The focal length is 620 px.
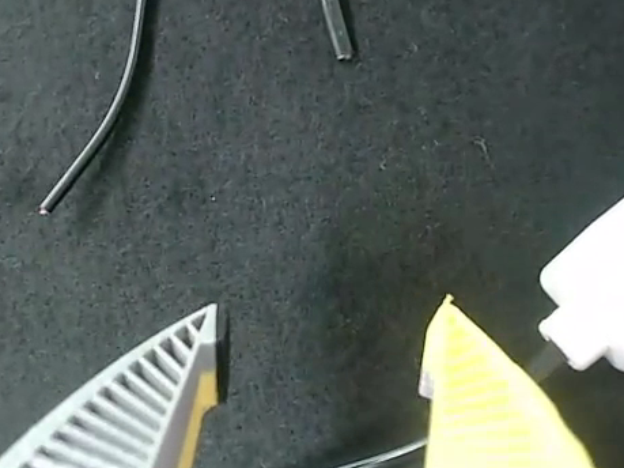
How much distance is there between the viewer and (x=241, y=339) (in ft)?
0.52

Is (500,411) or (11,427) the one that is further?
(11,427)

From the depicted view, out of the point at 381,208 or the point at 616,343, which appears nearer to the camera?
the point at 616,343

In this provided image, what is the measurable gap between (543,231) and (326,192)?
52 mm

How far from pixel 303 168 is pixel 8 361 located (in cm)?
9.9

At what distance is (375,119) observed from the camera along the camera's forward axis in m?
0.16

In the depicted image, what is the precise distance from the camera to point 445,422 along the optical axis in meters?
0.10

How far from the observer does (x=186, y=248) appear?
164 mm

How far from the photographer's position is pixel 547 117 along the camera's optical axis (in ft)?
0.50

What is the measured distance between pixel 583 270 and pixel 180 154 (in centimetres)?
10.2

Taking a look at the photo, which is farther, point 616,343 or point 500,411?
point 616,343

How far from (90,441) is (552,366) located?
0.10m

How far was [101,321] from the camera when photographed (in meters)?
0.17

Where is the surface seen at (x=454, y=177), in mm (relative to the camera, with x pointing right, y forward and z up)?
(35, 155, 14)

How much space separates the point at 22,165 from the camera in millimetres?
176

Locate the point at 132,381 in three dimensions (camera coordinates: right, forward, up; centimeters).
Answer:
(-2.9, 10.0, -2.4)

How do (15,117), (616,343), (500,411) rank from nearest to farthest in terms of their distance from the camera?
(500,411) → (616,343) → (15,117)

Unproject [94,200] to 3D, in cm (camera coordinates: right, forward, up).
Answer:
(-6.2, 17.1, 0.9)

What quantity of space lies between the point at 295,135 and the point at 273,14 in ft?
0.12

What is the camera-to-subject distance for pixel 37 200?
17.4cm

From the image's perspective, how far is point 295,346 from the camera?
0.16 meters

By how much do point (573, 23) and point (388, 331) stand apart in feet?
0.28

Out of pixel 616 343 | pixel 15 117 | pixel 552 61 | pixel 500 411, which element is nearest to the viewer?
pixel 500 411
